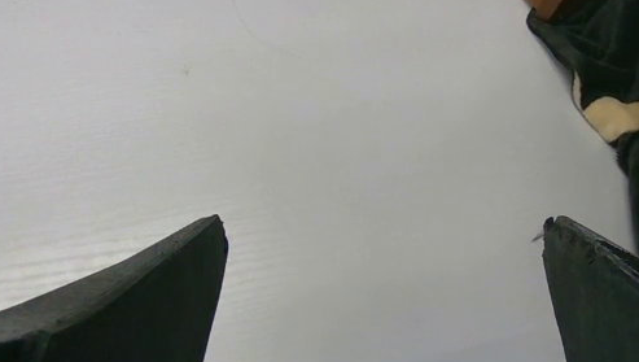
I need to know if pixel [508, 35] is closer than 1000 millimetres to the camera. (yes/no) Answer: yes
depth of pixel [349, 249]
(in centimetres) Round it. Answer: about 35 centimetres
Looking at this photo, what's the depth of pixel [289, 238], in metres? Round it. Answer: about 0.35 metres
